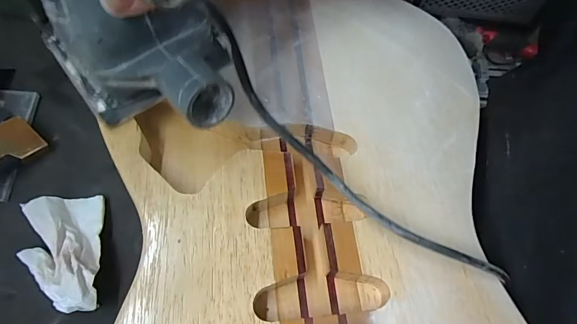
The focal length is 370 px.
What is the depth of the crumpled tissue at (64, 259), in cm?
27.1
